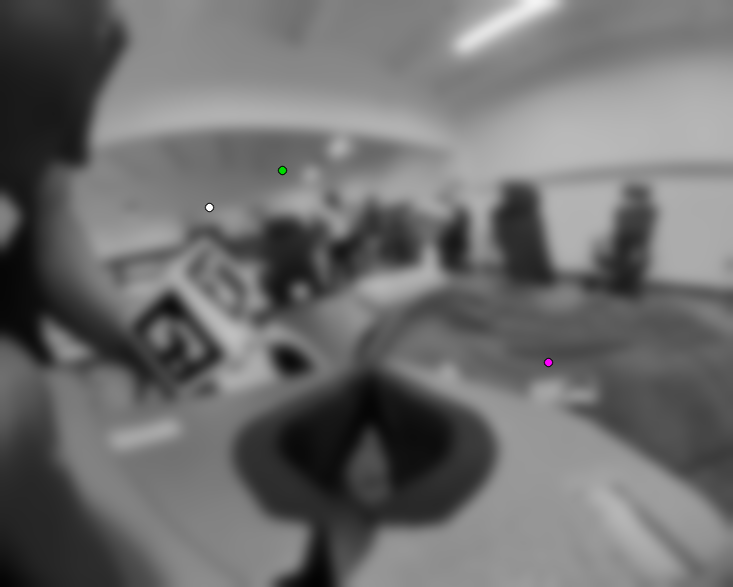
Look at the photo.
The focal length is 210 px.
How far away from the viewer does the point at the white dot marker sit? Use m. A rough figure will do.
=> I'd estimate 3.5 m.
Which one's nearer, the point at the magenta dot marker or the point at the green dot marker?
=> That's the point at the magenta dot marker.
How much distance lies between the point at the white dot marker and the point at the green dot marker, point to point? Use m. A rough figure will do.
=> Roughly 1.7 m in a straight line.
